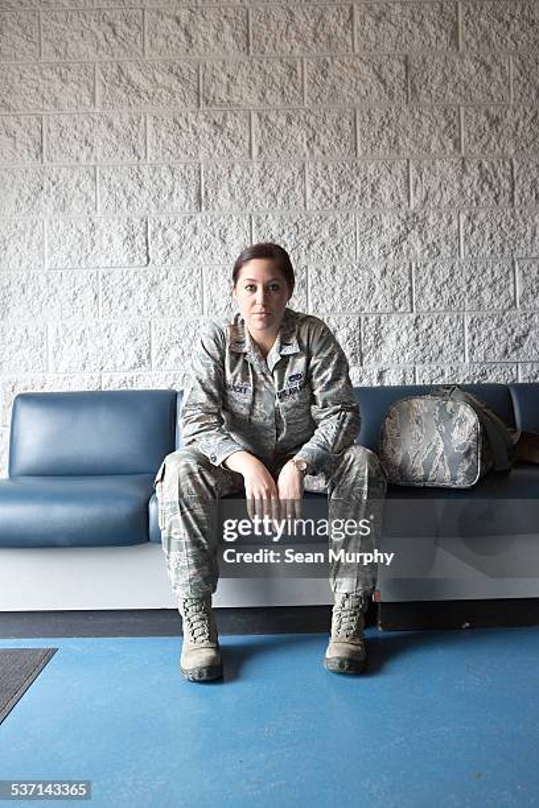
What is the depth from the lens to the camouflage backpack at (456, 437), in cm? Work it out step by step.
Edges: (380, 437), (515, 437)
Real span across the line of sight ≈ 37.4 cm
Span in the image = 515 - 380 = 135 px
Focal length ≈ 740 px
Depth = focal length · real span / span in the image = 740 · 37.4 / 135 = 205.0 cm
